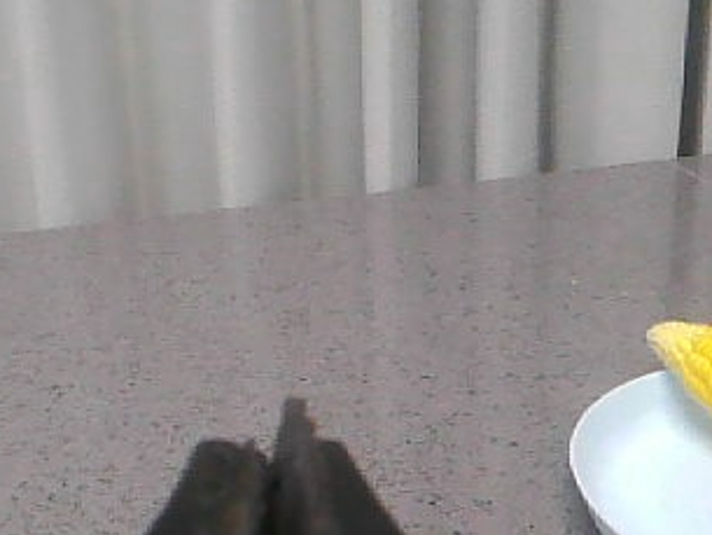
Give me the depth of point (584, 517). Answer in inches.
Roughly 17.9 inches
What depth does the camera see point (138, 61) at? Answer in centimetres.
Roughly 79.6 centimetres
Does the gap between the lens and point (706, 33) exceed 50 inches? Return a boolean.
False
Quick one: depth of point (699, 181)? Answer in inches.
Roughly 33.1 inches
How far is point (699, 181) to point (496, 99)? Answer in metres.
Roughly 0.155 metres
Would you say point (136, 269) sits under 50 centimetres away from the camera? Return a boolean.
False
